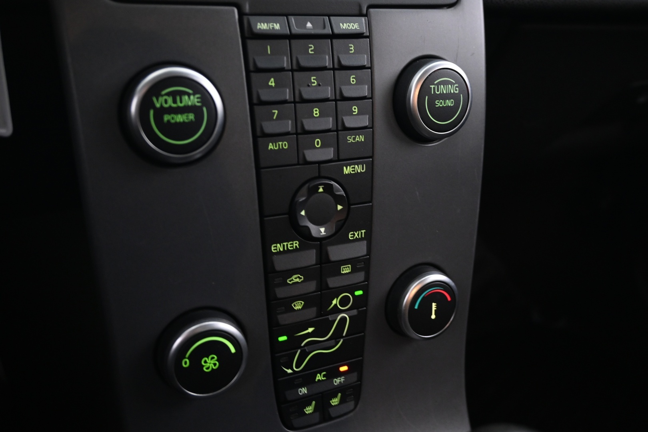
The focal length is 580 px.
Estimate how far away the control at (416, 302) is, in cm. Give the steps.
Edges: (421, 265), (421, 339)
Real size ≈ 4.0 cm
Size in the image = 339 − 265 = 74 px
Distance = focal length × real size ÷ size in the image = 580 × 4.0 ÷ 74 = 31.4 cm
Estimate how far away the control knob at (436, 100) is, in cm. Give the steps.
Edges: (432, 58), (432, 142)
Real size ≈ 4.2 cm
Size in the image = 142 − 58 = 84 px
Distance = focal length × real size ÷ size in the image = 580 × 4.2 ÷ 84 = 29.0 cm
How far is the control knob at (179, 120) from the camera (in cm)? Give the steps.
Edges: (122, 115), (224, 115)
Real size ≈ 4.2 cm
Size in the image = 224 − 122 = 102 px
Distance = focal length × real size ÷ size in the image = 580 × 4.2 ÷ 102 = 23.9 cm
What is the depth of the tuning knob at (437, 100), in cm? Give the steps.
Edges: (430, 58), (430, 142)
Real size ≈ 4.2 cm
Size in the image = 142 − 58 = 84 px
Distance = focal length × real size ÷ size in the image = 580 × 4.2 ÷ 84 = 29.0 cm
